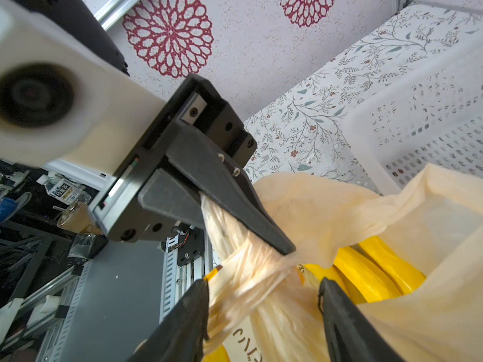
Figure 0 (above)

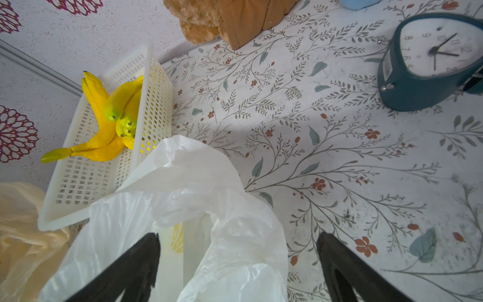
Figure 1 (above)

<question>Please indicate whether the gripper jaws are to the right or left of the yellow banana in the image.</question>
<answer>right</answer>
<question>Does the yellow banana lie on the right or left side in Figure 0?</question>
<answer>right</answer>
